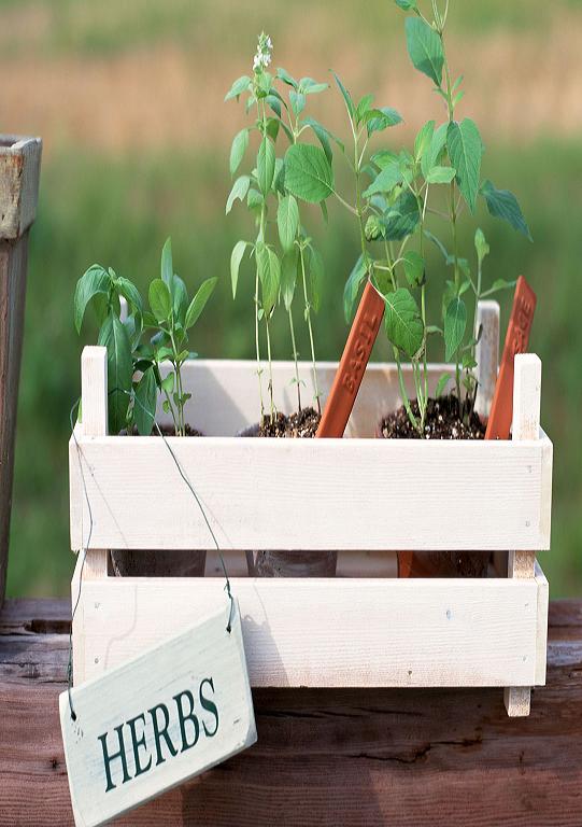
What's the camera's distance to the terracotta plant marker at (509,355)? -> 1.33 metres.
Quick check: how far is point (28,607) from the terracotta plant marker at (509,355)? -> 0.49 metres.
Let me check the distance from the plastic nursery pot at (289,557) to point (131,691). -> 0.18 metres.
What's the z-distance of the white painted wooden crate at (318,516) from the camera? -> 1.25 metres.
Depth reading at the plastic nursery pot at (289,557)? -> 1.33 metres.
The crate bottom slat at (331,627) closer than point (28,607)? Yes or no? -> Yes.
